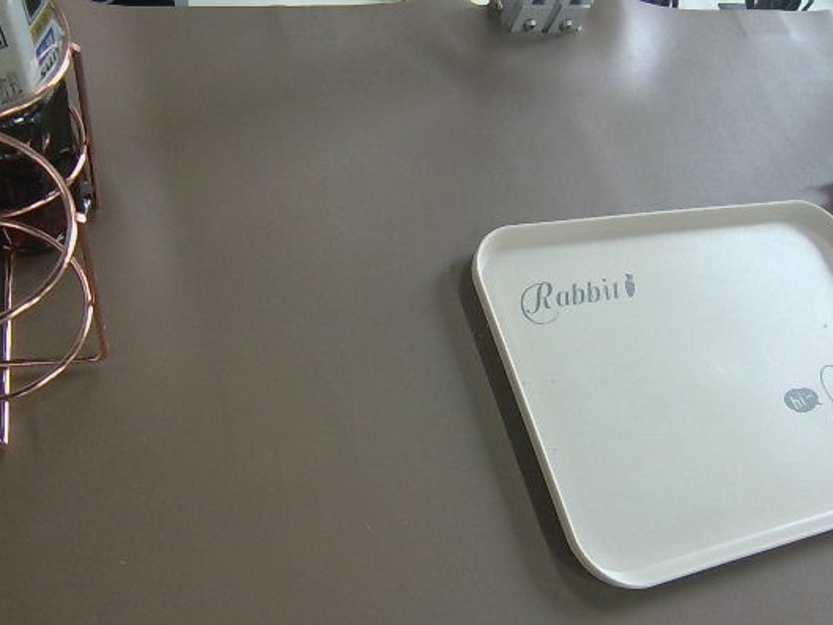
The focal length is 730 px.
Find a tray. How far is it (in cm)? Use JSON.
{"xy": [687, 350], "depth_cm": 46.2}
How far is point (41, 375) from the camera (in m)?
0.35
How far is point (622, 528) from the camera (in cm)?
39.9
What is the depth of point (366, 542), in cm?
36.0
